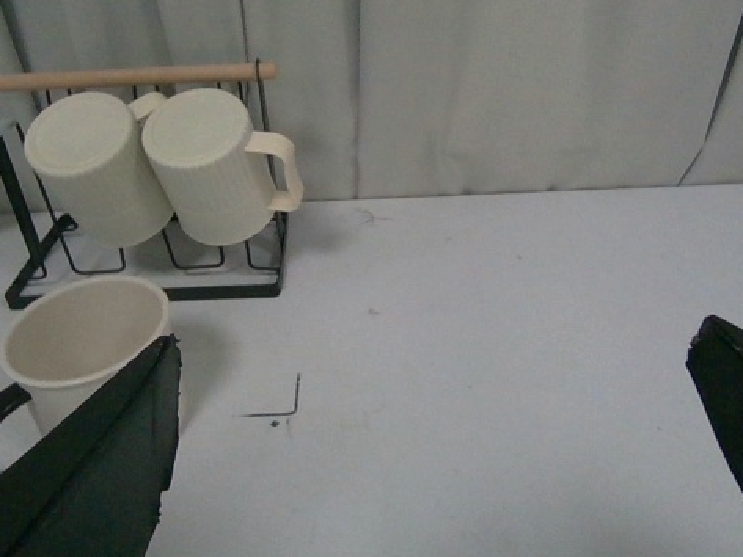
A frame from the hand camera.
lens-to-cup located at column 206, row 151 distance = 41.4 cm
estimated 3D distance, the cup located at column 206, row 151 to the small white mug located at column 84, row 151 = 8.1 cm
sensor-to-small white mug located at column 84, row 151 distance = 41.2 cm
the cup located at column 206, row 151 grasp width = 8.7 cm
